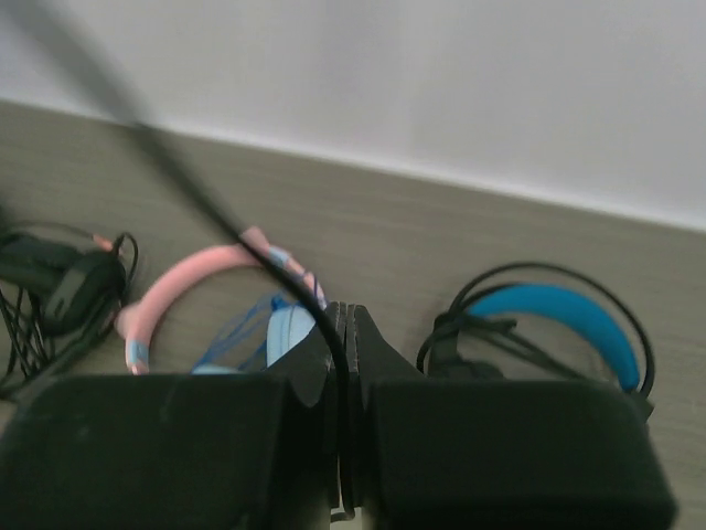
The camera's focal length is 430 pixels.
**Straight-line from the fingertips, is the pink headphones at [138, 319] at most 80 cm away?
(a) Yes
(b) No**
a

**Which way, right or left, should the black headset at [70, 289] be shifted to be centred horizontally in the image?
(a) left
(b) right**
b

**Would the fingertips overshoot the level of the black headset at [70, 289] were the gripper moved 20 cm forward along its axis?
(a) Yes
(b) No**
a

